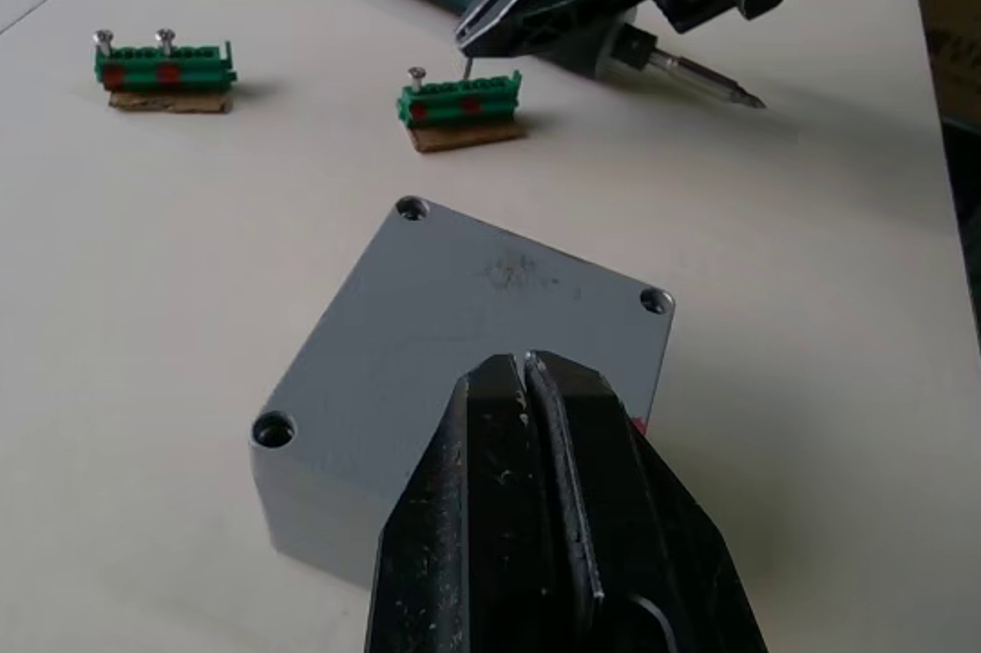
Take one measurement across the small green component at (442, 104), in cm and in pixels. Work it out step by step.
Real span ≈ 4.6 cm
Edge pixels: (399, 110), (518, 95)
Apparent span = √((518 - 399)² + (110 - 95)²) = 120 px
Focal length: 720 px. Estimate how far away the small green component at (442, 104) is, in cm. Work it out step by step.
Depth = focal length × real span / apparent span = 720 × 4.6 / 120 = 27.6 cm
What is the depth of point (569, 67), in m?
0.310
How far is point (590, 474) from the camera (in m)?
0.066
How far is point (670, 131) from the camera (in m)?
0.292
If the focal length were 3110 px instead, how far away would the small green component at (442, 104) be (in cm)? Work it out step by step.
Depth = focal length × real span / apparent span = 3110 × 4.6 / 120 = 119.2 cm
